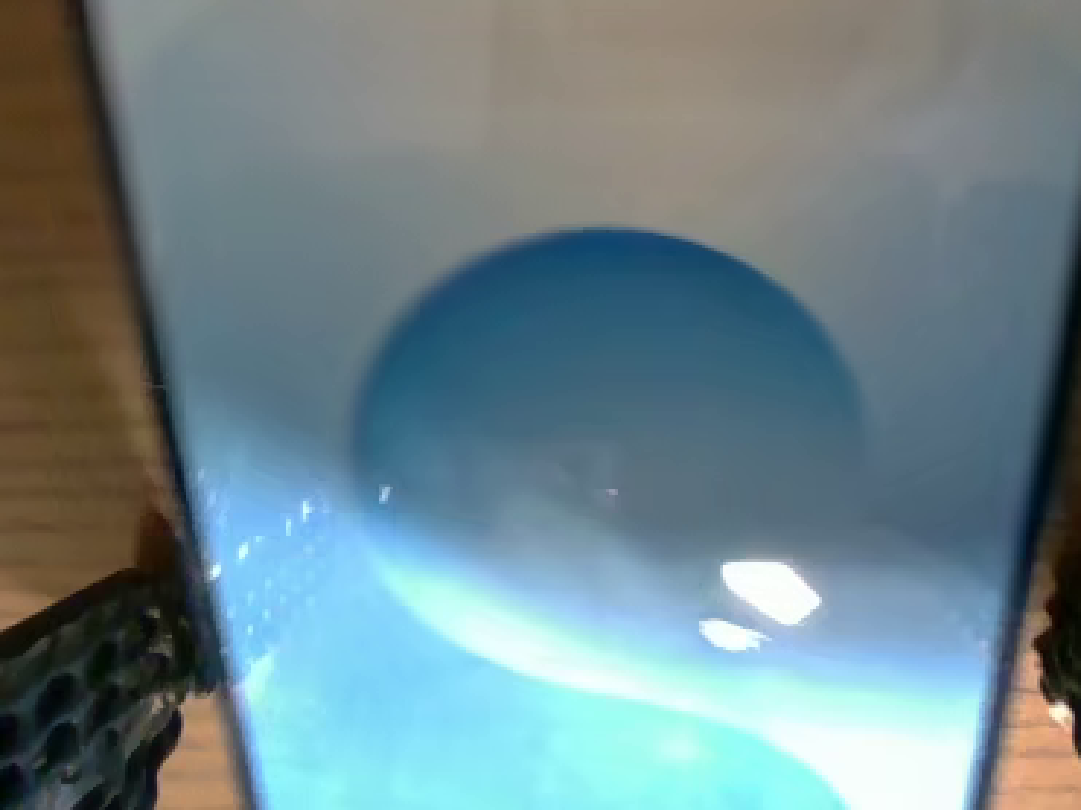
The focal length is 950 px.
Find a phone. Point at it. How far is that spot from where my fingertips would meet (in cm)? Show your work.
Where the fingertips would meet: at (604, 627), depth: about 9.5 cm
Phone: at (616, 112), depth: about 7.6 cm
Forward = object depth - fingertip depth = 7.6 - 9.5 = -1.9 cm
Right of the fingertips: about 0.1 cm
Down from the fingertips: about -4.8 cm
Total distance = sqrt(forward^2 + right^2 + down^2) = sqrt((-1.9)^2 + 0.1^2 + (-4.8)^2) = 5.2 cm
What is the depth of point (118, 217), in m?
0.08
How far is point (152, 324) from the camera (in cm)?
8.3
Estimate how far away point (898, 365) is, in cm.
8.4
